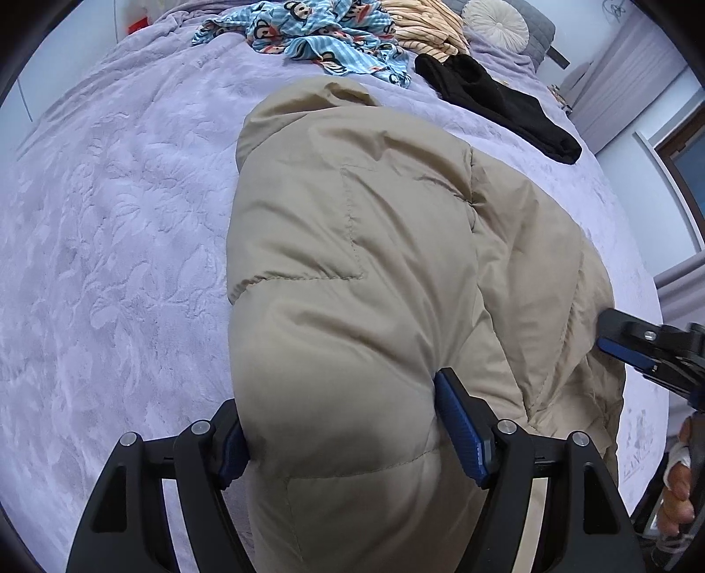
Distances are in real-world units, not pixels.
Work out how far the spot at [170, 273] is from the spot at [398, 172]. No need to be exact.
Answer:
18 cm.
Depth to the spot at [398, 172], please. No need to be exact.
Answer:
11 cm.
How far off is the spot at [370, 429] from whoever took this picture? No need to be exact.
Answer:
8 cm.
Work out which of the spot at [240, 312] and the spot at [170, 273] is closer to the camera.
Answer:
The spot at [240, 312].
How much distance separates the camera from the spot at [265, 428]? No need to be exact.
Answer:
8 cm.
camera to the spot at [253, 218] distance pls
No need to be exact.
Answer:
11 cm.
